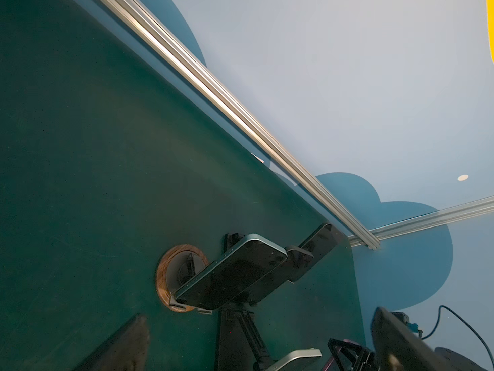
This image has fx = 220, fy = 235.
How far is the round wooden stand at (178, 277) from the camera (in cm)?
31.5
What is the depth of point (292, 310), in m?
0.52
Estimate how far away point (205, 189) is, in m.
0.44
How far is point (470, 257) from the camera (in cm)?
68.9
